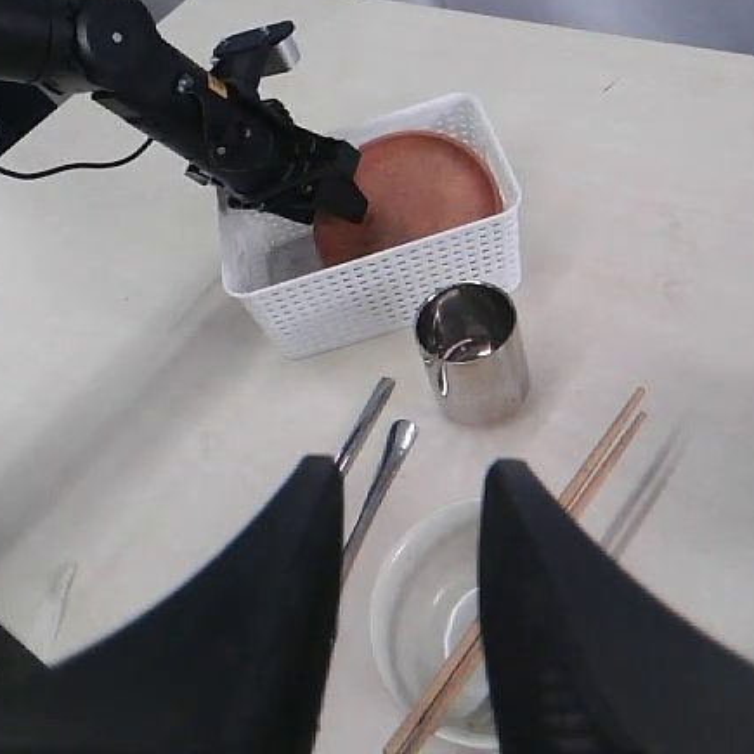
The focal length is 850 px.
### The bowl at (425, 617) — depth?
The depth of the bowl at (425, 617) is 48.1 cm.

### alignment move for the bowl at (425, 617)?
The lateral and vertical move bringing the gripper in line with the bowl at (425, 617) is 2.1 cm right and 25.9 cm down.

